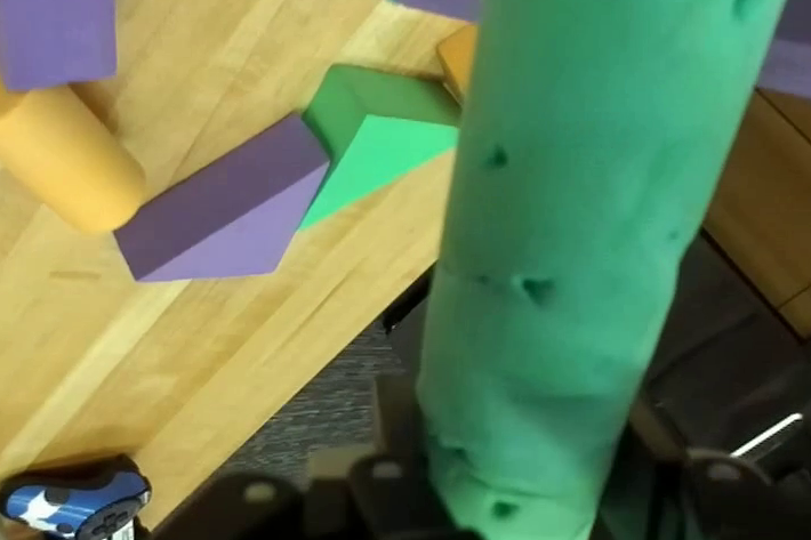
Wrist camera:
Sorting objects by depth in ascending order, with depth measured from the camera, which comes last, the purple block at pixel (x=210, y=230) or the long green cylinder at pixel (x=626, y=13)? the purple block
Which way, leftward or rightward in the camera's view, must the tan cylinder at pixel (x=38, y=127) be slid to knock into the purple block at pixel (x=210, y=230)? rightward
If the purple block at pixel (x=210, y=230) drifted to the right in the image and the long green cylinder at pixel (x=626, y=13) didn't move, would the two get closer horizontally? yes
Cutting a taut straight cable from the camera to each object, which object, the long green cylinder at pixel (x=626, y=13) or the purple block at pixel (x=210, y=230), gets the shorter cable? the long green cylinder
Knock the tan cylinder at pixel (x=38, y=127) into the long green cylinder at pixel (x=626, y=13): which way does the long green cylinder at pixel (x=626, y=13) go on camera, left or right? right
